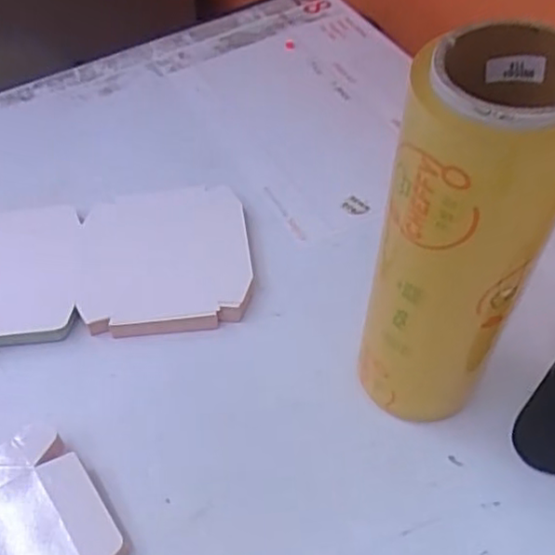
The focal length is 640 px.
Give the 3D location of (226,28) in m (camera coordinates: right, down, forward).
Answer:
(-0.082, -0.388, 1.048)

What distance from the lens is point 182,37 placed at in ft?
3.394

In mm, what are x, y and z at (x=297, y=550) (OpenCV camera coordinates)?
(17, 226, 512)

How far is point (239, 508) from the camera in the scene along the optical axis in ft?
1.763

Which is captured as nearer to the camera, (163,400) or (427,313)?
(427,313)

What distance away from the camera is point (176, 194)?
0.747m

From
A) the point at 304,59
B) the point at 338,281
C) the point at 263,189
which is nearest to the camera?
the point at 338,281

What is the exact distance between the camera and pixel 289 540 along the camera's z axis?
0.519 metres

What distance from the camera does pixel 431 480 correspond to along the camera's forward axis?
0.546 meters

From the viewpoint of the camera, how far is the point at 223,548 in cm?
51.1

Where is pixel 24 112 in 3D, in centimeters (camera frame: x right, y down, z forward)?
(-35.6, -23.1, 90.5)

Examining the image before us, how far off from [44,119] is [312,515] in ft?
2.174

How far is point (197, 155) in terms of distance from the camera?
0.796m

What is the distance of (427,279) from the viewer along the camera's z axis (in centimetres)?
45.2

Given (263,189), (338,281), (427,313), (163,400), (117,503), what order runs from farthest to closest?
(263,189) → (338,281) → (163,400) → (117,503) → (427,313)

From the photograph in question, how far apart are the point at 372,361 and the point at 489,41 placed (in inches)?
10.29

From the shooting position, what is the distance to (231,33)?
1036mm

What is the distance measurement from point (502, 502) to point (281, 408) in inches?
8.08

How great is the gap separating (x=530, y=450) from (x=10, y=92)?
0.808 meters

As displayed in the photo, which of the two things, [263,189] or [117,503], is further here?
[263,189]

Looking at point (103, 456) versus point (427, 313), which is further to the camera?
point (103, 456)

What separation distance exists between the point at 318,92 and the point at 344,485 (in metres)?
0.582

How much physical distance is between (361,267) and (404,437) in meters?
0.192
